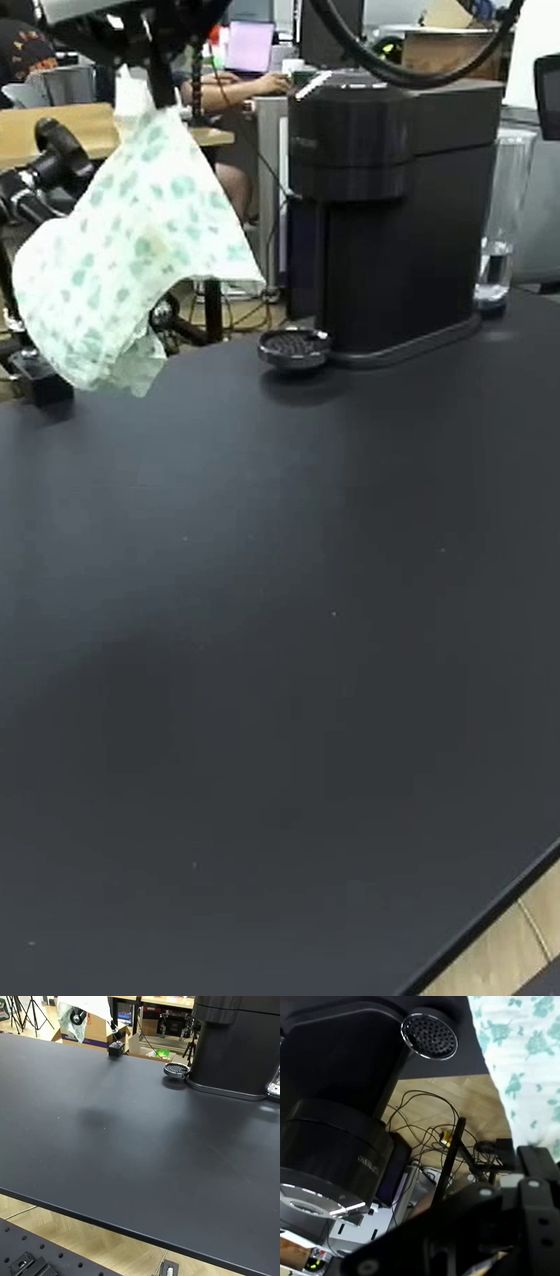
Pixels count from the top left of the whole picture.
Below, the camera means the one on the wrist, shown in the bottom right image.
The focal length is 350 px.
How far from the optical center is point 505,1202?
12.2cm

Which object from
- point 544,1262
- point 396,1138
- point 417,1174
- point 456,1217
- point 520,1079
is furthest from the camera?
point 417,1174

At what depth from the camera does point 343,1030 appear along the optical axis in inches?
22.43

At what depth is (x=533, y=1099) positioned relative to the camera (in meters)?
0.16

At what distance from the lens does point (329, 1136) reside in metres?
0.42

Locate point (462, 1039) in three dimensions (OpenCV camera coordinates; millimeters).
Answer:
(70, -157, 560)

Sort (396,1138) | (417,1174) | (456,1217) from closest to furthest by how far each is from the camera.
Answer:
1. (456,1217)
2. (396,1138)
3. (417,1174)

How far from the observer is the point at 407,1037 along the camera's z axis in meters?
0.55

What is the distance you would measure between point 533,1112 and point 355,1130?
0.30 metres

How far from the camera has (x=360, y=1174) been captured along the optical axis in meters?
0.43

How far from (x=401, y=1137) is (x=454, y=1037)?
2.28m

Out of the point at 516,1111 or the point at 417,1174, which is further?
the point at 417,1174

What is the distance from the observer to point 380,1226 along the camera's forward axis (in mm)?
2738

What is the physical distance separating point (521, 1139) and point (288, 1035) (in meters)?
0.59

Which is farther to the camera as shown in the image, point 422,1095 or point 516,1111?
point 422,1095

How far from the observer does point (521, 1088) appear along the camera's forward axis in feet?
0.52

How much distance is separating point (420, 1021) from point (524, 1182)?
16.95 inches

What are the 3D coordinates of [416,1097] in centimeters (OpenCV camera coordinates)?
(-1.6, -24.4, 220.3)

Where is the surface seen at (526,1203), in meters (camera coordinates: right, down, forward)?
(0.034, 0.022, 0.108)

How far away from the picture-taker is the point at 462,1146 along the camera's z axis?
2269 mm

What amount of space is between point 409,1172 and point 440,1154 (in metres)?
0.35

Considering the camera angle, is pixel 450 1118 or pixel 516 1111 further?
pixel 450 1118

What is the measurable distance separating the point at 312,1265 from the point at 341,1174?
2942 millimetres
